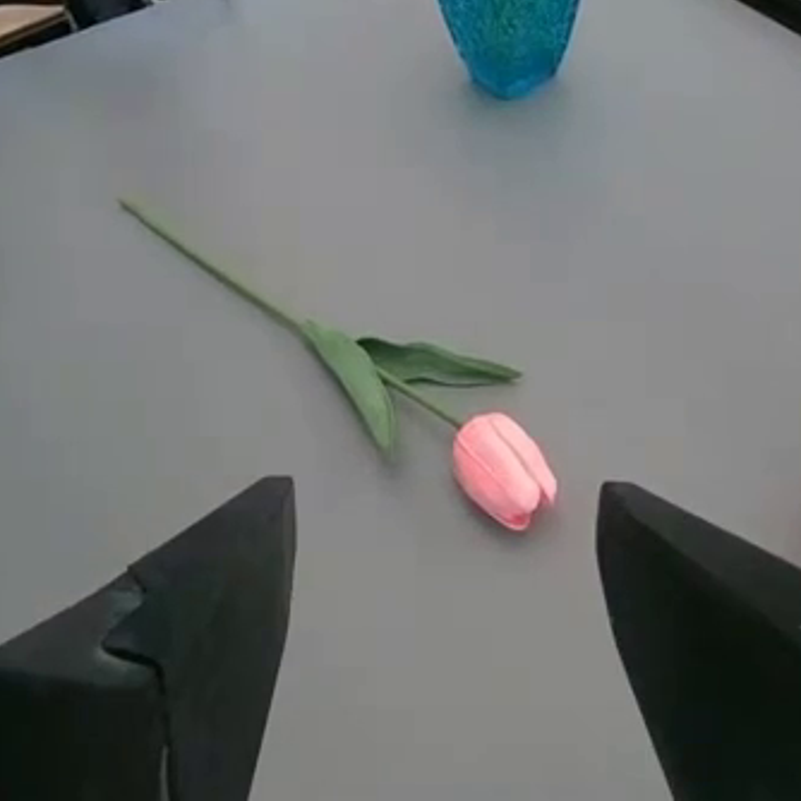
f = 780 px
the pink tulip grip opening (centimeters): 4.5
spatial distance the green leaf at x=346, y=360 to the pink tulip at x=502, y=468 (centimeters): 9.8
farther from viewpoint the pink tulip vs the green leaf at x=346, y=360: green leaf
